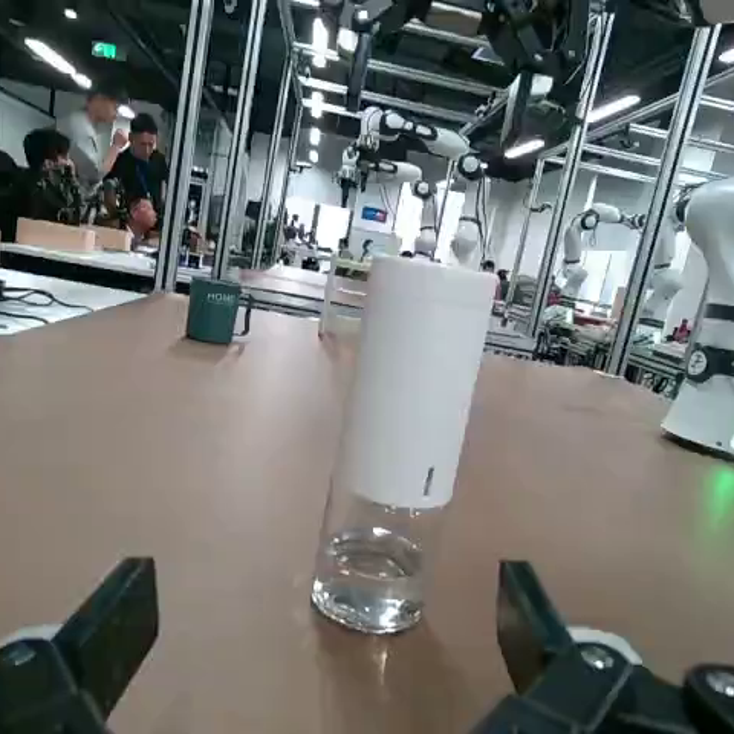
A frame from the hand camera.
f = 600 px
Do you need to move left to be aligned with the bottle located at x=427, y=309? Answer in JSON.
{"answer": false}
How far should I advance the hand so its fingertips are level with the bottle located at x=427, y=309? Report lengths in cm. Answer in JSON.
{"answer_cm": 10.5}
